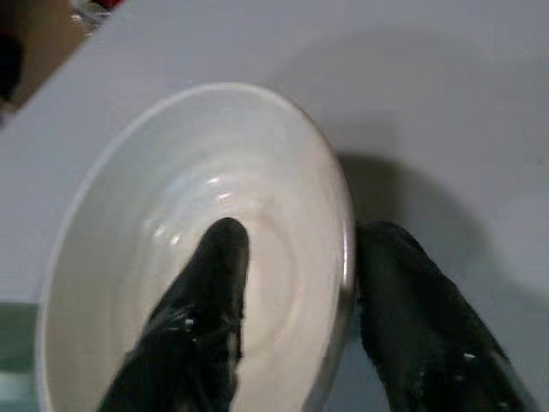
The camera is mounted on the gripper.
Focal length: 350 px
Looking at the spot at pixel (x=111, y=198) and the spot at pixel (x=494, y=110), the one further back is the spot at pixel (x=111, y=198).
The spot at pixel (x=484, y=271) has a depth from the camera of 12.8 centimetres.
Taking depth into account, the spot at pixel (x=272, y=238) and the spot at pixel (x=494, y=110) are 10.9 centimetres apart.
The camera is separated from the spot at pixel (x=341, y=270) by 8.9 centimetres.
